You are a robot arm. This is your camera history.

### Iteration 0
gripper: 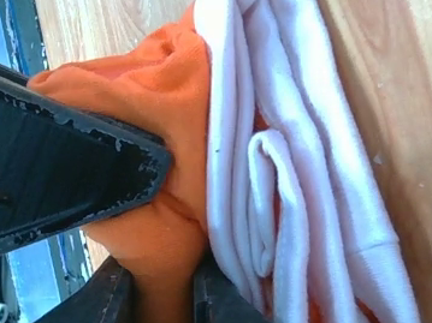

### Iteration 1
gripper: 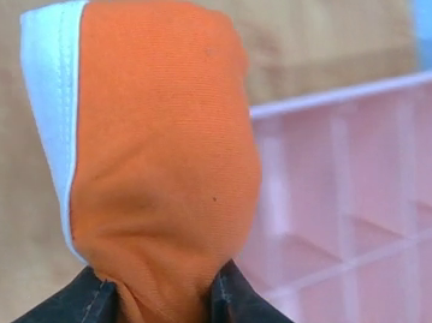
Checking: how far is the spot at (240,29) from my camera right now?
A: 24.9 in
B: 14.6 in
B: 14.6 in

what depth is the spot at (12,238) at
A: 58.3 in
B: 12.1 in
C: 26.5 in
B: 12.1 in

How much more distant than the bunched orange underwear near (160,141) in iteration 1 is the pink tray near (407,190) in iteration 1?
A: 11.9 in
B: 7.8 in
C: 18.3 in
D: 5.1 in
A: 11.9 in

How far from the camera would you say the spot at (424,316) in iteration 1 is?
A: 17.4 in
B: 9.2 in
A: 17.4 in

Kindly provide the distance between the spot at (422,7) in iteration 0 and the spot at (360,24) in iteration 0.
0.6 in

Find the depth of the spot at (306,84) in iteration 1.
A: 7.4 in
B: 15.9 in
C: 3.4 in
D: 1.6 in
B: 15.9 in

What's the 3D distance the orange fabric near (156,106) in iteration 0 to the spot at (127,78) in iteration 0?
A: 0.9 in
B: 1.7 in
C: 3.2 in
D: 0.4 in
D: 0.4 in

